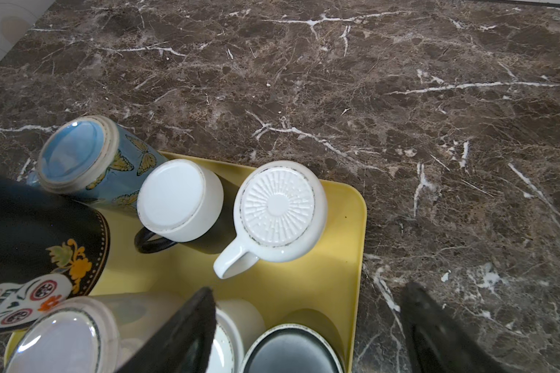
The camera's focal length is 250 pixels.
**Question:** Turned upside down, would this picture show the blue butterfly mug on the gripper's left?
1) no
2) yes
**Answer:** 1

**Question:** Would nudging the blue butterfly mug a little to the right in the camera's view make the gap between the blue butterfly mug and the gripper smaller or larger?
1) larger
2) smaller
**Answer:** 2

